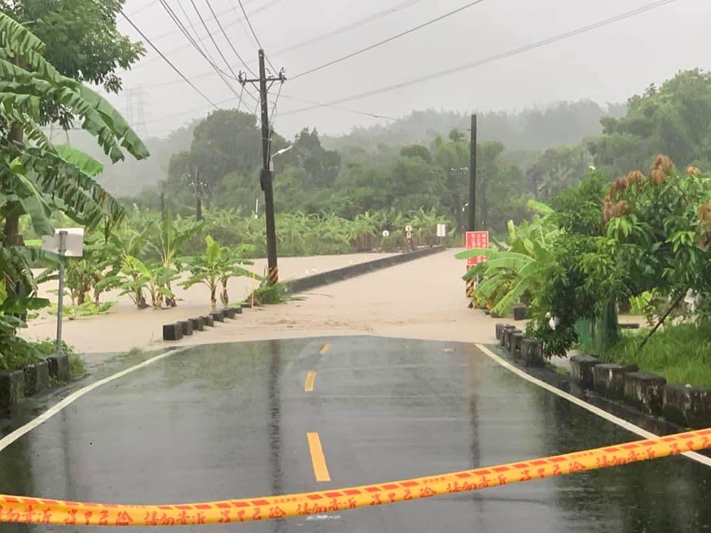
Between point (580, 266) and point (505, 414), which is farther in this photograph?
point (580, 266)

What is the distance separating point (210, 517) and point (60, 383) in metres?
11.8

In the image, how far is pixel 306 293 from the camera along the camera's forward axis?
4288 cm

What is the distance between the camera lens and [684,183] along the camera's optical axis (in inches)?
554

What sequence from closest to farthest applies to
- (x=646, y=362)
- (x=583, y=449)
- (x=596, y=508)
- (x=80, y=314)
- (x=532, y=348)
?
(x=596, y=508)
(x=583, y=449)
(x=646, y=362)
(x=532, y=348)
(x=80, y=314)

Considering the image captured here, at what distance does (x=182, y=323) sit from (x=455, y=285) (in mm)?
23958

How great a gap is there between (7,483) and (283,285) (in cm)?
2964

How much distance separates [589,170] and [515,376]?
3.80m

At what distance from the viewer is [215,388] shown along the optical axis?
1476 centimetres

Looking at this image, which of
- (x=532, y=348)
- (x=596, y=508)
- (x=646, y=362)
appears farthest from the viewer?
(x=532, y=348)

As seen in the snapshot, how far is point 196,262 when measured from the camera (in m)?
32.0

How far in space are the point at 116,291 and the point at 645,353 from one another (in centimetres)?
3646

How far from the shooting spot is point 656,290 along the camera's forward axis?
1538cm

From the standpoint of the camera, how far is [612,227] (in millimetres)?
13648

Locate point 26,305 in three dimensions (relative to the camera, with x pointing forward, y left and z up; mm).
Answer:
(13953, 4629, -542)

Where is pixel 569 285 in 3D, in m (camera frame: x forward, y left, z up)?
(15.45, -3.33, -0.30)

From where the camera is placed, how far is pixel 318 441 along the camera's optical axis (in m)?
10.2

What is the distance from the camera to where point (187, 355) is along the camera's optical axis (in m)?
20.1

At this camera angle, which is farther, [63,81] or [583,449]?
[63,81]

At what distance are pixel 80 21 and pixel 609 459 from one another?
18.7 meters

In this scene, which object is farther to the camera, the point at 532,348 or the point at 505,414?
the point at 532,348

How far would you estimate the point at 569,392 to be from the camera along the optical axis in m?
14.0

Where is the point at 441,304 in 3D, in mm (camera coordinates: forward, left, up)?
(36281, -3128, -1381)
